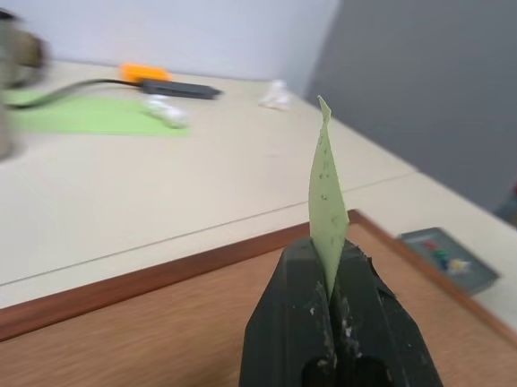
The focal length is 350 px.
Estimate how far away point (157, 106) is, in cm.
45.4
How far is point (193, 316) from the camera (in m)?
0.207
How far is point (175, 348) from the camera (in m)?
0.187
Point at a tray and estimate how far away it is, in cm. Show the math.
Pixel: (421, 240)
Edge pixels: (416, 230), (489, 288)
Apparent size = √((489 - 416)² + (288 - 230)²) = 93 px
Actual size ≈ 9.8 cm
Distance from the camera = focal length × actual size / apparent size = 350 × 9.8 / 93 = 36.9 cm
